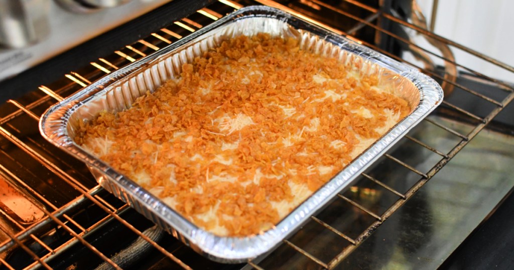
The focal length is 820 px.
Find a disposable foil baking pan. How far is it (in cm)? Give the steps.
Location: (172, 64)
Opposite edges: (51, 142), (440, 89)
Apparent size = √((440 - 51)² + (142 - 89)²) = 393 px
Physical size ≈ 37.5 cm
Depth = focal length · physical size / apparent size = 820 · 37.5 / 393 = 78.2 cm
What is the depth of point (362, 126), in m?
0.782
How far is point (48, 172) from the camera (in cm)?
79.2
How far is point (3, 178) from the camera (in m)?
0.766
